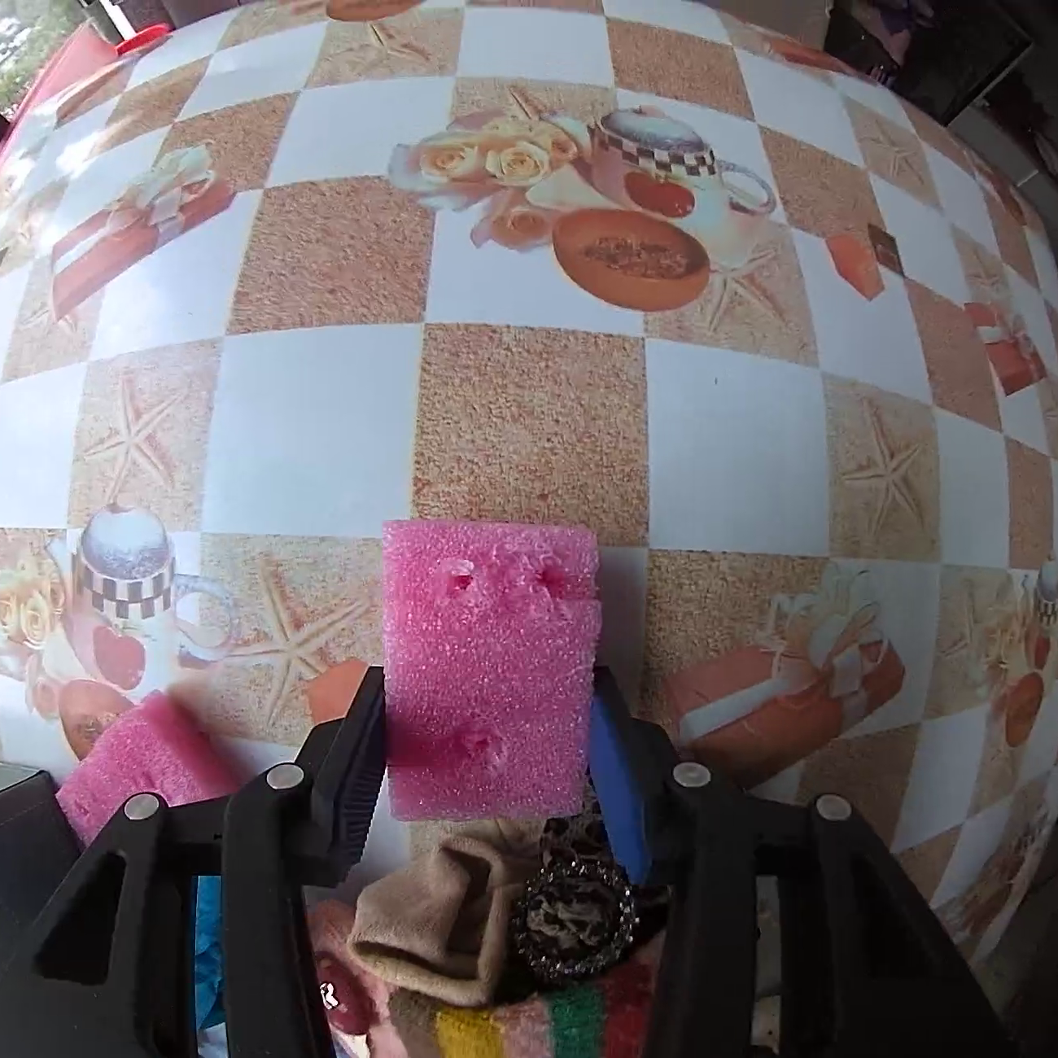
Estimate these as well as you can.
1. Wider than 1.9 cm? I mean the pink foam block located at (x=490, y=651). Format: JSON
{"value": true}
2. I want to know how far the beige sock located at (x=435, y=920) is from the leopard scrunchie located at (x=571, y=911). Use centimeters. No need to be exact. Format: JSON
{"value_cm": 3}
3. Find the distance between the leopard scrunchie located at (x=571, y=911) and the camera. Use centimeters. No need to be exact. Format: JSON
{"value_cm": 10}
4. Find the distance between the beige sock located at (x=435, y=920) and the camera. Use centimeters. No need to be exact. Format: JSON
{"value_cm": 10}
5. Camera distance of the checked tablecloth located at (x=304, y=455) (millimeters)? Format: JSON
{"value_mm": 133}
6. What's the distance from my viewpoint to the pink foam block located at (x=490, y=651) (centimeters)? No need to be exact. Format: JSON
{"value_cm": 10}
